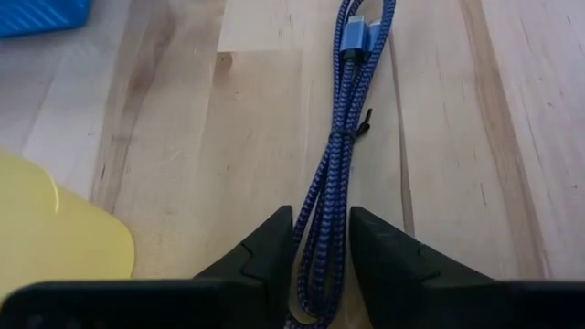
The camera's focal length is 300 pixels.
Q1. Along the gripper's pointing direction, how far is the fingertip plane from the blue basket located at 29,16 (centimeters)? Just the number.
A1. 7.3

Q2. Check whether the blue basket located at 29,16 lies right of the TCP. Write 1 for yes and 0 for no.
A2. 0

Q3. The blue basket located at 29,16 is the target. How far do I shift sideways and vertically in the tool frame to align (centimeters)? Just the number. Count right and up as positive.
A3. -14.8, 7.7

